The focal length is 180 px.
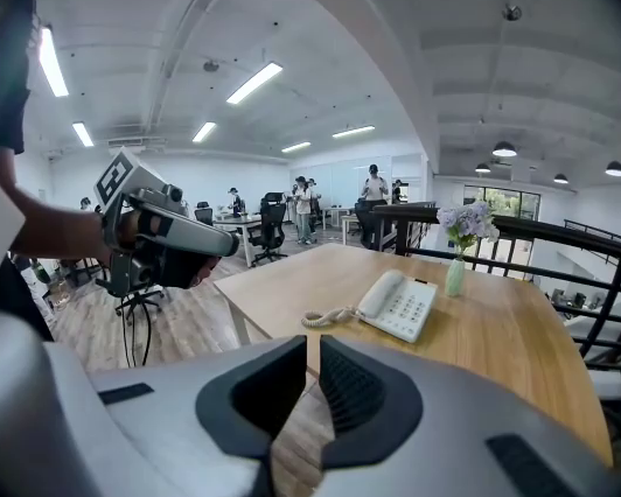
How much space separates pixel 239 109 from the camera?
3546 mm

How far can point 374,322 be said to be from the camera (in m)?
0.399

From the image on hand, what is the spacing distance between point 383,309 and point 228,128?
19.991 ft

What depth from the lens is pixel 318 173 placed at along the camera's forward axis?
5.585 meters

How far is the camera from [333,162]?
5309 millimetres

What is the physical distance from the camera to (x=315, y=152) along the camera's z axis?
5.518 m

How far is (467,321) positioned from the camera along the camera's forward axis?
0.368 m

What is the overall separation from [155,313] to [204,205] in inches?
148.00

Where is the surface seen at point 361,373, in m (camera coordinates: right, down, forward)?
(0.022, 0.055, 0.067)

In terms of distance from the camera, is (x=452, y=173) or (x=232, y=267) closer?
(x=232, y=267)

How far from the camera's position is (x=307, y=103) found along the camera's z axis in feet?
11.923

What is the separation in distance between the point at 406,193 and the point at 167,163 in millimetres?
6841

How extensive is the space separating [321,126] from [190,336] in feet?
19.411

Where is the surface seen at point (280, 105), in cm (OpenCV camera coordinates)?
(-74.6, -355.6, 364.6)

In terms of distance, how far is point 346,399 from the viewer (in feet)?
0.244

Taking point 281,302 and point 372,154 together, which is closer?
point 281,302

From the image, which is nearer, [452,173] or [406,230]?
[406,230]

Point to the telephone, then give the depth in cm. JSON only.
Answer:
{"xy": [399, 303], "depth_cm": 42.3}
